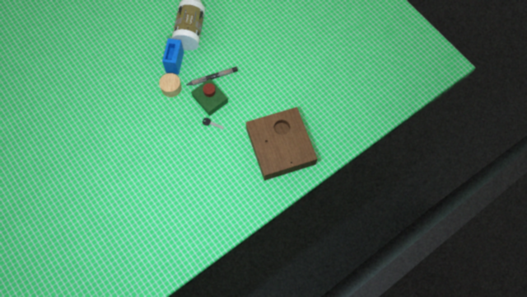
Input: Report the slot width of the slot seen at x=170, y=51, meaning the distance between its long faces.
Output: 0.016 meters
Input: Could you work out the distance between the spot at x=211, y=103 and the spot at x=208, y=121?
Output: 0.042 meters
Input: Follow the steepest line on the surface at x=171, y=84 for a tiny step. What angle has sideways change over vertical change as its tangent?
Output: 90 deg
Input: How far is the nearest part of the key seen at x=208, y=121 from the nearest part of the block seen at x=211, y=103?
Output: 0.006 meters
